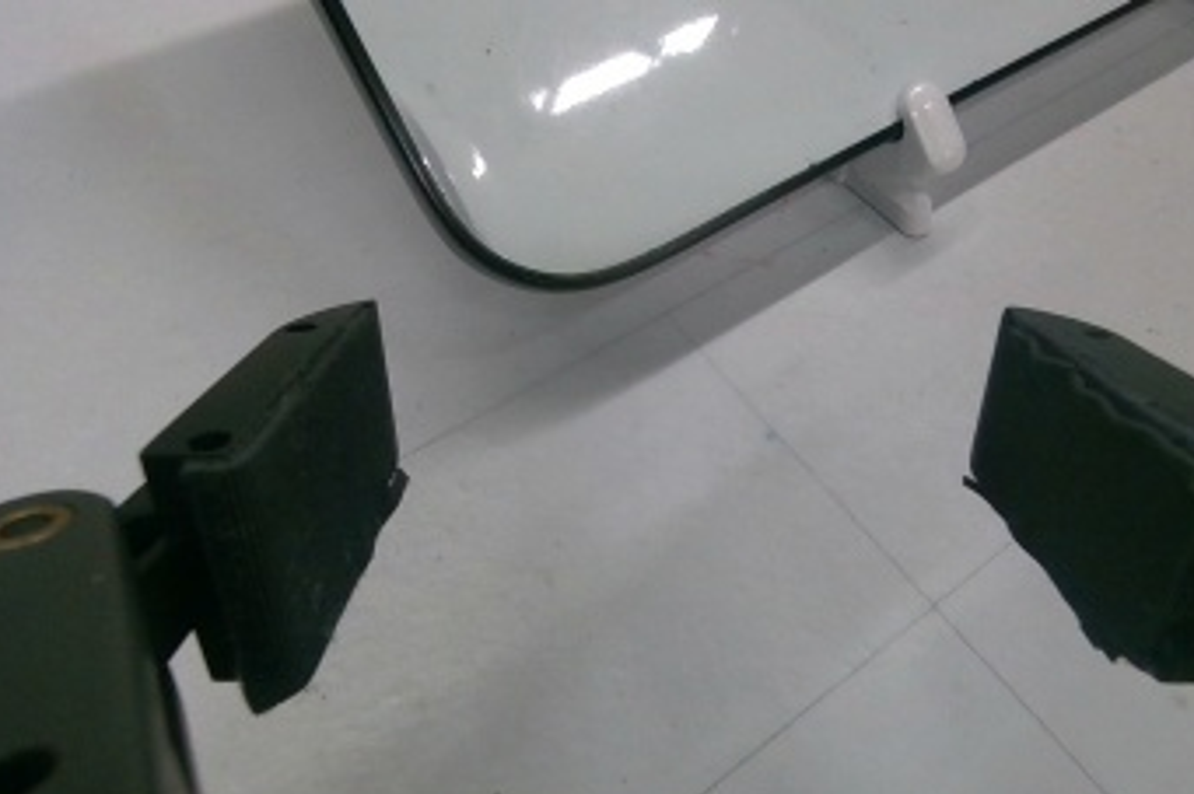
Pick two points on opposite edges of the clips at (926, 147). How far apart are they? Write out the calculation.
Actual size ~ 3.2 cm
Edges: (877, 210), (953, 114)
Apparent size = sqrt((953 - 877)**2 + (210 - 114)**2) = 122 px
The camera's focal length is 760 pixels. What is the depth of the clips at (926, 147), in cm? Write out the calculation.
Distance from the camera = focal length * actual size / apparent size = 760 * 3.2 / 122 = 19.9 cm
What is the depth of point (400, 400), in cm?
17.9
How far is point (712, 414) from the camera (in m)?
0.177
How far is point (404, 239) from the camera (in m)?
0.206
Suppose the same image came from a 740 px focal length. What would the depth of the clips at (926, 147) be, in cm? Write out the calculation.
Distance from the camera = focal length * actual size / apparent size = 740 * 3.2 / 122 = 19.4 cm
